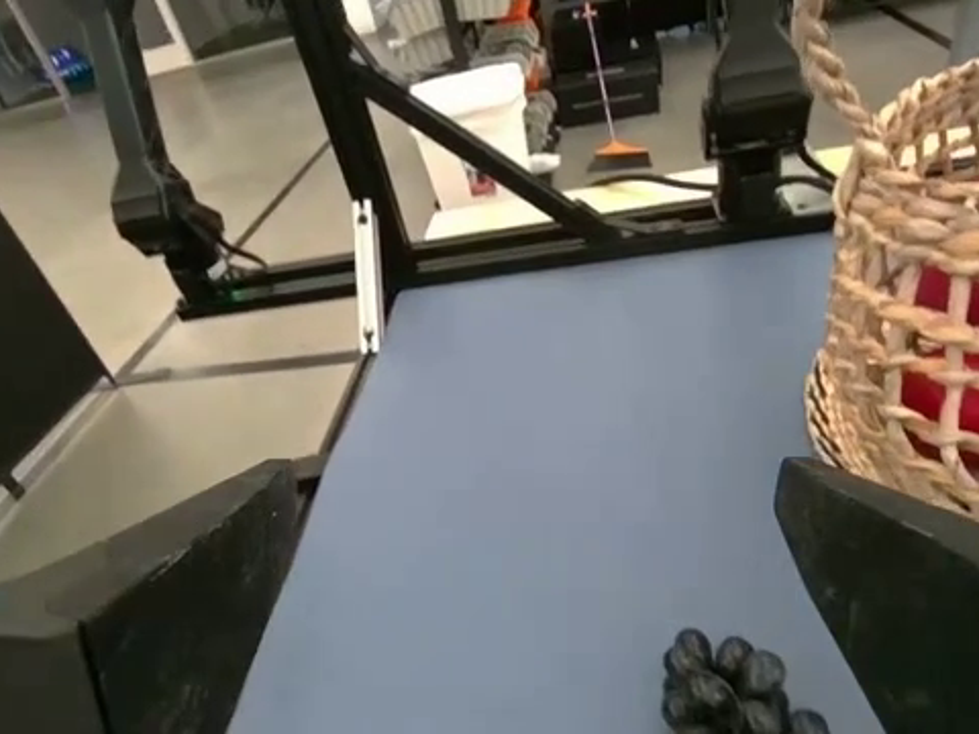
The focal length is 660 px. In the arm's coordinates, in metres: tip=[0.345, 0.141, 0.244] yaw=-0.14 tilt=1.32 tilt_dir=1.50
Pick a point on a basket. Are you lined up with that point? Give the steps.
Basket: at (933, 225)
Going straight down, the gripper lands: below the image
Gap right in the image ≈ 0.148 m
Gap up in the image ≈ 0.147 m
Image right, in the arm's axes = (cos(yaw), sin(yaw)) = (cos(-0.14), sin(-0.14)) = (0.990, -0.140)
Image up, in the arm's axes = (-sin(yaw), cos(yaw)) = (0.140, 0.990)
Move = gap right · image right + gap up · image up = 0.148 · (0.990, -0.140) + 0.147 · (0.140, 0.990) = (0.167, 0.125) m
Target = tip + move = (0.345, 0.141) + (0.167, 0.125) = (0.512, 0.266) m
Length of the move = √(0.167² + 0.125²) = 0.209 m
Lined up (within 0.02 m)? 0.209 ≥ 0.02, so no
